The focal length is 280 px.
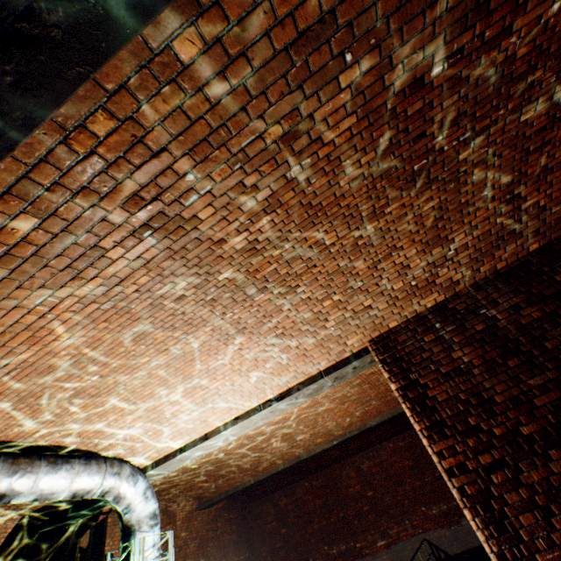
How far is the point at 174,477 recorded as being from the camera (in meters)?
7.80

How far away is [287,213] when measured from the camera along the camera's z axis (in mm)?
2676

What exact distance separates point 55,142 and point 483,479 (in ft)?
15.8

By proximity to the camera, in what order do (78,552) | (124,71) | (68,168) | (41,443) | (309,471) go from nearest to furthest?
1. (124,71)
2. (68,168)
3. (41,443)
4. (78,552)
5. (309,471)

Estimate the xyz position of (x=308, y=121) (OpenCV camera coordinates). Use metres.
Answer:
(0.21, -1.16, 2.04)

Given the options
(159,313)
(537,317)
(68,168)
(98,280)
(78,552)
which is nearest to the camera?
(68,168)

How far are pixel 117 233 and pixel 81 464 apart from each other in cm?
446

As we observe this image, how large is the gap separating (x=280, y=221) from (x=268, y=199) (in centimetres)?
30

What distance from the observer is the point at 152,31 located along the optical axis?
4.39 feet

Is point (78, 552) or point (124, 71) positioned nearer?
point (124, 71)

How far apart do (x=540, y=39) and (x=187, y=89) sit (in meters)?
2.78

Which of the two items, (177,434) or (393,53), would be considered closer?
(393,53)

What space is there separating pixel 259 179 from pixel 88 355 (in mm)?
2846

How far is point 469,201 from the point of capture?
3301mm

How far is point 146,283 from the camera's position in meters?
2.73

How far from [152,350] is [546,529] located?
4.56m

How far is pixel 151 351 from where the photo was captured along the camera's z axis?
3.59 meters

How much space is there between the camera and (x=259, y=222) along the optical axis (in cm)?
264

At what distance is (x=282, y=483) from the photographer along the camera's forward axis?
1283 cm

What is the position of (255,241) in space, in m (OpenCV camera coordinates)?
(-0.25, -0.39, 2.81)

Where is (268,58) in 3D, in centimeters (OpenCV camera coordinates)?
(-7, -128, 162)

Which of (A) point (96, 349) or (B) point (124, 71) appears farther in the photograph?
(A) point (96, 349)

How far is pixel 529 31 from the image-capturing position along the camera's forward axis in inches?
83.9
